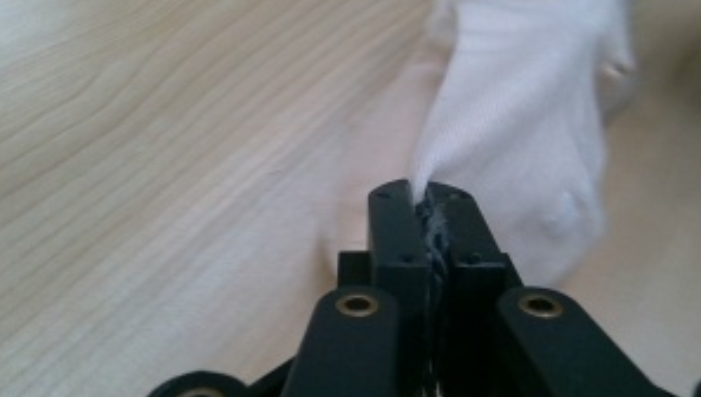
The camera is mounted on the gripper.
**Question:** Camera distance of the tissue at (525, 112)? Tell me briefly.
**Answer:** The distance from the camera to the tissue at (525, 112) is 0.148 meters.

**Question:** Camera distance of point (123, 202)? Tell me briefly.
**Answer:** The distance from the camera to point (123, 202) is 0.169 meters.

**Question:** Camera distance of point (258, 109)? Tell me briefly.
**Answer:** The distance from the camera to point (258, 109) is 0.197 meters.

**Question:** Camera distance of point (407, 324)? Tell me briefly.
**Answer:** The distance from the camera to point (407, 324) is 0.083 meters.

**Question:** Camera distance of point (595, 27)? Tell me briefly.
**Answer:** The distance from the camera to point (595, 27) is 0.178 meters.

